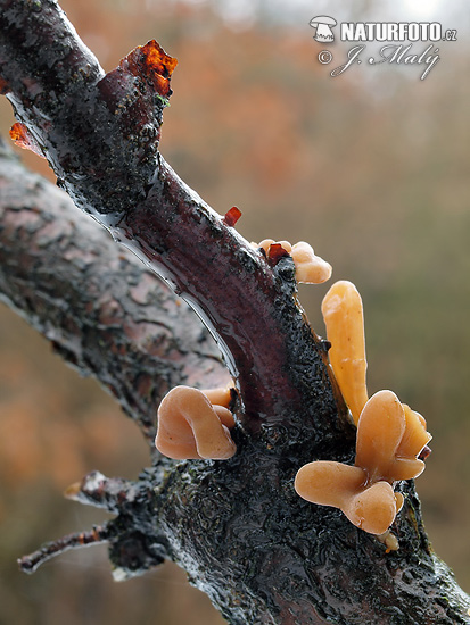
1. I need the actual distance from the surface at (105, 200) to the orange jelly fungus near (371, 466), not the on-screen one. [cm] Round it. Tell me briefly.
The distance is about 4 cm.
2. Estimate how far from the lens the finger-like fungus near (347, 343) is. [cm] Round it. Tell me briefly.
I'd estimate 11 cm.
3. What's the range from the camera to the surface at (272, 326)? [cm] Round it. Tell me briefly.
About 10 cm.
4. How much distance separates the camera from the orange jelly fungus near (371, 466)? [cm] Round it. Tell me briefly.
10 cm, roughly.
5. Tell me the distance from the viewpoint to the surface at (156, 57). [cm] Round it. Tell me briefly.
Its depth is about 9 cm.
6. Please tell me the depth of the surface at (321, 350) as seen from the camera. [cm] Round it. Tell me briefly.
Approximately 10 cm.
